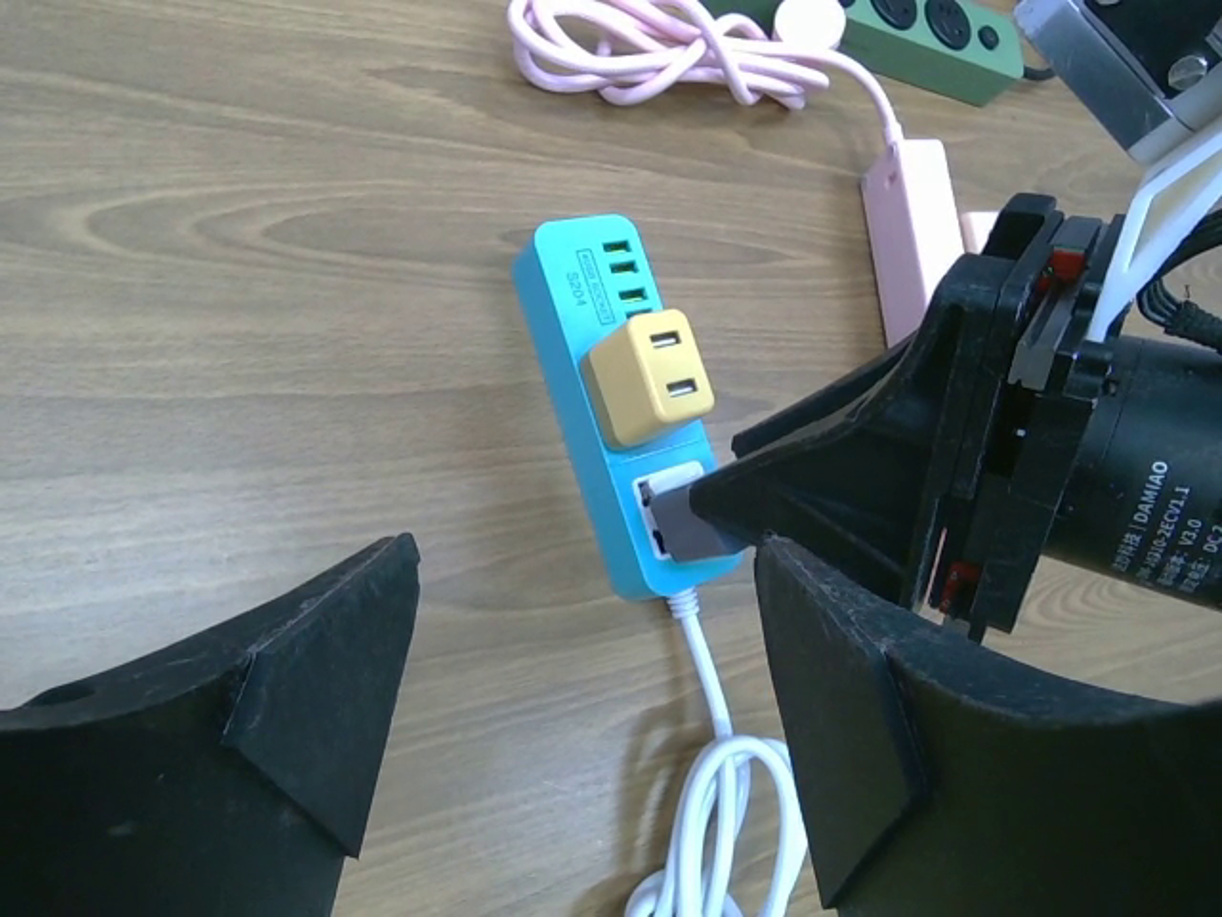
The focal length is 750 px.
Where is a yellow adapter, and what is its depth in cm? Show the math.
Position in the image: (646, 381)
Edges: (626, 321), (663, 430)
Size in the image = sqrt((663 - 626)^2 + (430 - 321)^2) = 115 px
Physical size: about 3.9 cm
Depth = focal length * physical size / size in the image = 750 * 3.9 / 115 = 25.4 cm
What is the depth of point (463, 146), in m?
0.33
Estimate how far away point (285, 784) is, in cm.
9.2
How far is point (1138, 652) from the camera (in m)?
0.45
